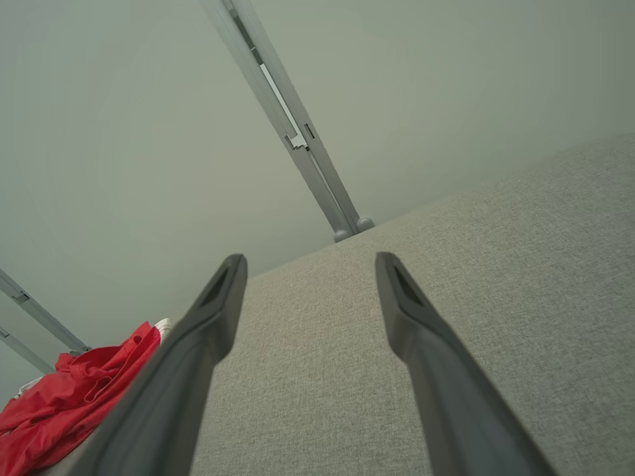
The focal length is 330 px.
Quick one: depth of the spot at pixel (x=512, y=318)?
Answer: 243 millimeters
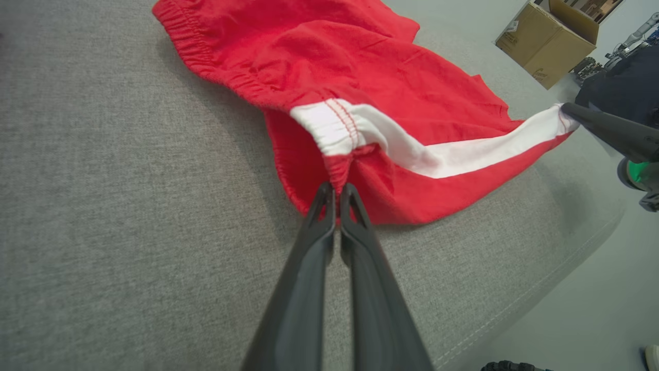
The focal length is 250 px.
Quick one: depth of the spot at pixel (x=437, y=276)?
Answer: 146 millimeters
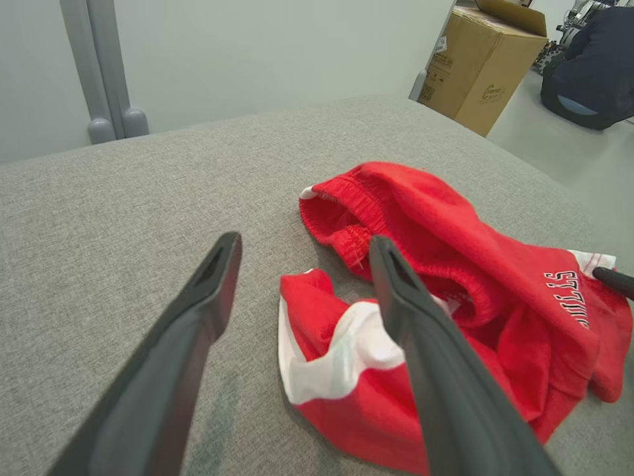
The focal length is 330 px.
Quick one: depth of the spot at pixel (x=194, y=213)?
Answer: 217 millimeters
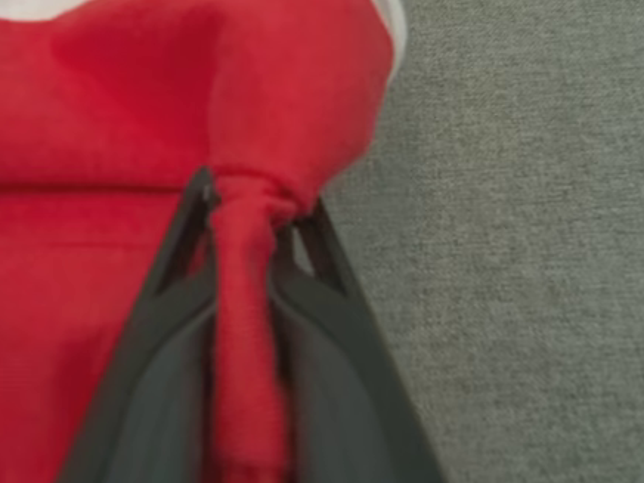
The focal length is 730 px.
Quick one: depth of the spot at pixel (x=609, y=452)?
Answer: 151 millimeters
